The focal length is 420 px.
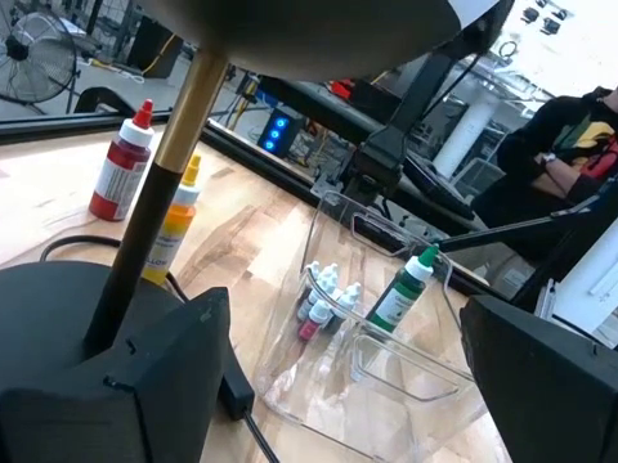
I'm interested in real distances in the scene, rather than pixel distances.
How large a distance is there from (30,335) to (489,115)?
12.639 ft

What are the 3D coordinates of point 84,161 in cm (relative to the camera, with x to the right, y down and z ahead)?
(-26.9, -8.4, 50.0)

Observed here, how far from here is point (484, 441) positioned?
0.40 metres

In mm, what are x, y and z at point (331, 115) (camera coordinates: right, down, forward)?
(51, -260, 935)

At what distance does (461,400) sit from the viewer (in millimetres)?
278

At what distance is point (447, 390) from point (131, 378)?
264mm

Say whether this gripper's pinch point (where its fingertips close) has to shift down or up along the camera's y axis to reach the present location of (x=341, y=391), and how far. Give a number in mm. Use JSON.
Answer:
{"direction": "down", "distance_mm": 103}

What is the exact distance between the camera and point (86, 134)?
568 mm

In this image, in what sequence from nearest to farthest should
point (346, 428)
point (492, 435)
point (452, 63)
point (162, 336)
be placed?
point (162, 336) → point (346, 428) → point (492, 435) → point (452, 63)

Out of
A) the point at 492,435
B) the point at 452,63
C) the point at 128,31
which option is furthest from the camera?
the point at 128,31

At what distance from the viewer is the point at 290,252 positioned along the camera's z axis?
1.843 feet

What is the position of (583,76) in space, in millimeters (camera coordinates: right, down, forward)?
(2146, -1210, 3214)

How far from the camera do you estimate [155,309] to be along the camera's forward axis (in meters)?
0.29

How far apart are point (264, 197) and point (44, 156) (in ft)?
1.03

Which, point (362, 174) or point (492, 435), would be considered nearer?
point (492, 435)

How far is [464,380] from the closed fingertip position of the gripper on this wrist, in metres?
0.20

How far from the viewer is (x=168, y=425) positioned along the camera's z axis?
0.07 m

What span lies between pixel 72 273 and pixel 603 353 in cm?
29.8

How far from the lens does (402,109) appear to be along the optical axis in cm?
70.0

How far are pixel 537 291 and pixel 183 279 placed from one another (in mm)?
654

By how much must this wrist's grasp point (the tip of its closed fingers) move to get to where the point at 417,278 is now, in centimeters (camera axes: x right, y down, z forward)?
(9.0, 2.3, 27.6)

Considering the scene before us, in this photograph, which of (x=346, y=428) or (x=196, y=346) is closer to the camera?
(x=196, y=346)

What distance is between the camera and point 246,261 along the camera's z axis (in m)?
0.48

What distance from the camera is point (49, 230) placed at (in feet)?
1.19

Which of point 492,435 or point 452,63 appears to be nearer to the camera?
point 492,435

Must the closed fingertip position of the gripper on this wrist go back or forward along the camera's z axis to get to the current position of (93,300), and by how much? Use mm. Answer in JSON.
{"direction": "forward", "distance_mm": 159}

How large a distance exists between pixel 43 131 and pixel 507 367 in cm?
56.5
